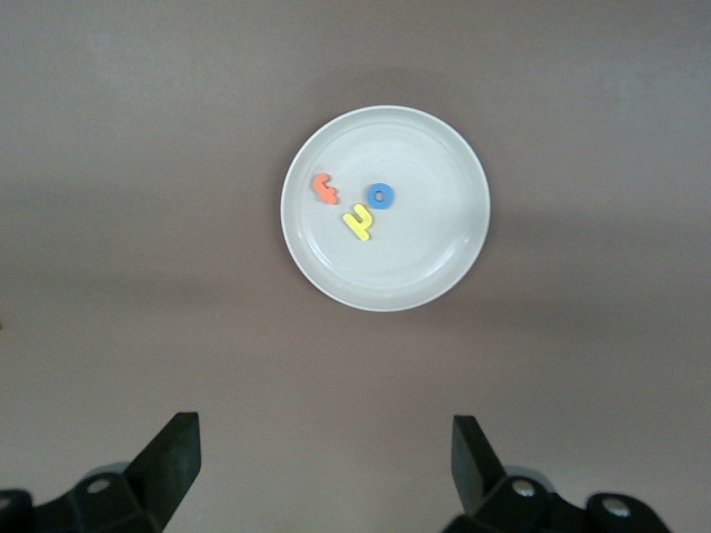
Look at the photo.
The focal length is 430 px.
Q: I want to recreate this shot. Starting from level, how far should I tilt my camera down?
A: 73°
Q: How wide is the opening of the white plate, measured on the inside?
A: 19 centimetres
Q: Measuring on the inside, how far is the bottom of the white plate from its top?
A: 2 centimetres
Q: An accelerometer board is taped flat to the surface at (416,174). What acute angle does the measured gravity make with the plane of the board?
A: 88°
